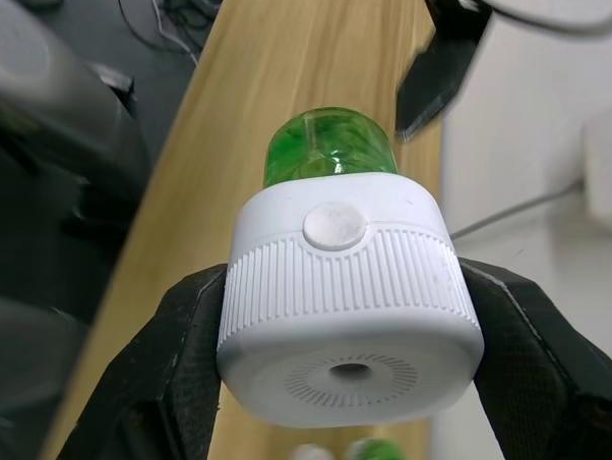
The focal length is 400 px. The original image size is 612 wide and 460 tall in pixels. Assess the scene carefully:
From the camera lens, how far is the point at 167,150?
1.104ft

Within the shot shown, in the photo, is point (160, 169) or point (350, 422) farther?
point (160, 169)

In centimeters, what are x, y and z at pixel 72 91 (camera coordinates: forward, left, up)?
(35.7, 21.0, 12.5)

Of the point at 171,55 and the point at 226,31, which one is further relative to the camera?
the point at 171,55

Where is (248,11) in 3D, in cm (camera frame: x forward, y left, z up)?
(41.7, 6.0, 22.9)

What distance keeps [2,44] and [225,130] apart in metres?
0.175

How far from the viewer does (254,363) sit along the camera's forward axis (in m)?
0.073

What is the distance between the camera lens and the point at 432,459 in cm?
34.9

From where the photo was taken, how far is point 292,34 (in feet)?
1.427

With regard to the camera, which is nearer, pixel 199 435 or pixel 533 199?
pixel 199 435

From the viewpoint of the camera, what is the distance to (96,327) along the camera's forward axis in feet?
0.942

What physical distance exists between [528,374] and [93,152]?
1.475ft

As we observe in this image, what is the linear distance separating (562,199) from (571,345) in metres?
0.296

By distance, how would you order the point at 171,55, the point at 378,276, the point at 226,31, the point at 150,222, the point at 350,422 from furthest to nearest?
the point at 171,55
the point at 226,31
the point at 150,222
the point at 350,422
the point at 378,276

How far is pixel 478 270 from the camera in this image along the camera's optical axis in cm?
8.4

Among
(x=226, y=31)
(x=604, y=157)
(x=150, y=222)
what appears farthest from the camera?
(x=226, y=31)

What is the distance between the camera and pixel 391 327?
0.217 feet

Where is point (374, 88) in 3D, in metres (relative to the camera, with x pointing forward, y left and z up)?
(0.464, -0.080, 0.165)

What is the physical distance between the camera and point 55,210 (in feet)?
2.722

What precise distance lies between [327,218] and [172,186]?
27.9 centimetres

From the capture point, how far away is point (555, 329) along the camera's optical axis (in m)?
0.064

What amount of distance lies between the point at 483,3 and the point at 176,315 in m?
0.182

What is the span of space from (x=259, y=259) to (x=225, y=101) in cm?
32.8
